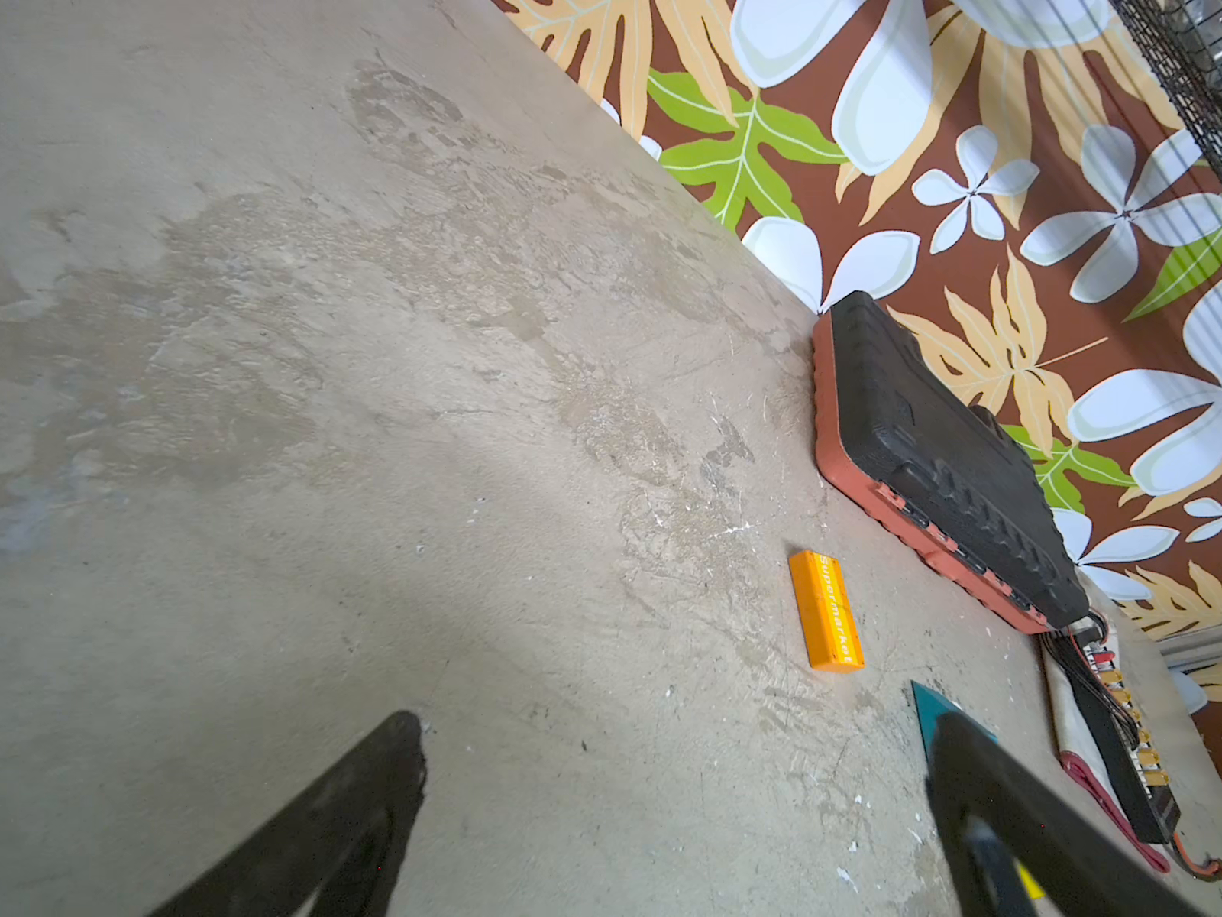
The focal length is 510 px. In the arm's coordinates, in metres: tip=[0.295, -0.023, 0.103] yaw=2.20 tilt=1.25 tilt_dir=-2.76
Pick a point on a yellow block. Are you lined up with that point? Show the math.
Yellow block: at (829, 625)
Where the gripper would land if lowered vertically: (480, 817)
Offset right in the image ~ 0.158 m
Offset up in the image ~ 0.088 m
Image right, in the arm's axes = (cos(yaw), sin(yaw)) = (cos(2.20), sin(2.20)) = (-0.589, 0.808)
Image up, in the arm's axes = (-sin(yaw), cos(yaw)) = (-0.808, -0.589)
Move = offset right * image right + offset up * image up = 0.158 * (-0.589, 0.808) + 0.088 * (-0.808, -0.589) = (-0.164, 0.076) m
Target = tip + move = (0.295, -0.023) + (-0.164, 0.076) = (0.131, 0.053) m
Distance to move = sqrt((-0.164)**2 + 0.076**2) = 0.181 m
Lined up (within 0.02 m)? 0.181 >= 0.02, so no
